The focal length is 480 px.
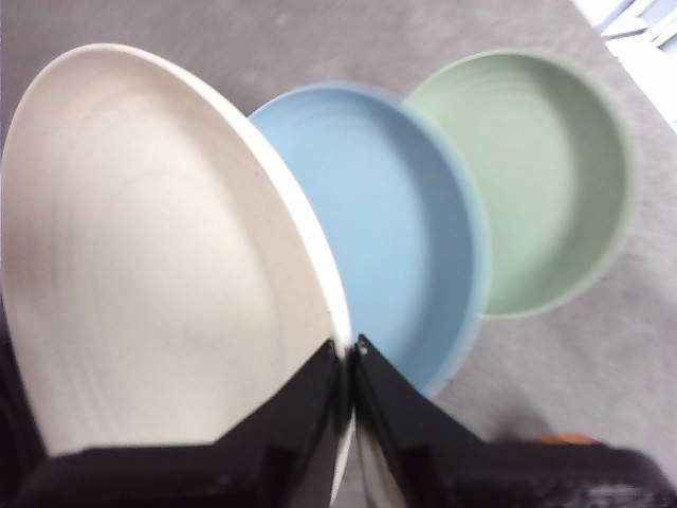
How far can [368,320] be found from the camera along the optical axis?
28.8 centimetres

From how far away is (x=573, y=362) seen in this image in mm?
461

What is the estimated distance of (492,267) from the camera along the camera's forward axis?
386 mm

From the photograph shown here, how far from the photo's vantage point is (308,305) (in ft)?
0.463

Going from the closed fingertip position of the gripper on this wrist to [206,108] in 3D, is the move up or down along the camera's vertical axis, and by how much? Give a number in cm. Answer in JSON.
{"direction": "up", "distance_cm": 6.9}

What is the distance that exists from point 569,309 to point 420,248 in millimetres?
295

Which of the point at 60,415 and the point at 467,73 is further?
the point at 467,73

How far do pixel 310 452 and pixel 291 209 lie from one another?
6.3cm

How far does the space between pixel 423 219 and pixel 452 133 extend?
0.509ft

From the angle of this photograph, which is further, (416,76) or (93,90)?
(416,76)

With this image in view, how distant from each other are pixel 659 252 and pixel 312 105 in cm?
51.3

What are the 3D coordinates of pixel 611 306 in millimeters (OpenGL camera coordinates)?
(283, -55, -515)

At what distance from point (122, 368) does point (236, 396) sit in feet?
0.232

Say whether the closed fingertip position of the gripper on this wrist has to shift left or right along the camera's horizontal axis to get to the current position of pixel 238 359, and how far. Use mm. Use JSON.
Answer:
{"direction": "left", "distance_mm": 37}

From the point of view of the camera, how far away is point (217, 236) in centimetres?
15.6

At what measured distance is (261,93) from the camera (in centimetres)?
45.3

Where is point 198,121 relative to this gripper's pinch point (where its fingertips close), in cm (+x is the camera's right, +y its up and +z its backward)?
(-4.4, 6.6, -1.0)

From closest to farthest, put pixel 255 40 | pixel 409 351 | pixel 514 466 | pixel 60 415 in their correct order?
pixel 514 466, pixel 60 415, pixel 409 351, pixel 255 40

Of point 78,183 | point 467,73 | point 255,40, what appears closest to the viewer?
point 78,183

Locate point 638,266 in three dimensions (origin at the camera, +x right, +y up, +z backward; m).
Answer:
(0.338, -0.013, -0.560)

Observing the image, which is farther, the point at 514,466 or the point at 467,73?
the point at 467,73

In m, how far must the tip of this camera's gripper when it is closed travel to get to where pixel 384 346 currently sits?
0.152

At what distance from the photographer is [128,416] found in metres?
0.208

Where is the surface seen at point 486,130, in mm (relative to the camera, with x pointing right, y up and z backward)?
(110, 98, -380)

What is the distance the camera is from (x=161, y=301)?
0.180 meters

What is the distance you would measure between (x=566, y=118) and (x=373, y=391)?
1.041 ft

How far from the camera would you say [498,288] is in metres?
0.381
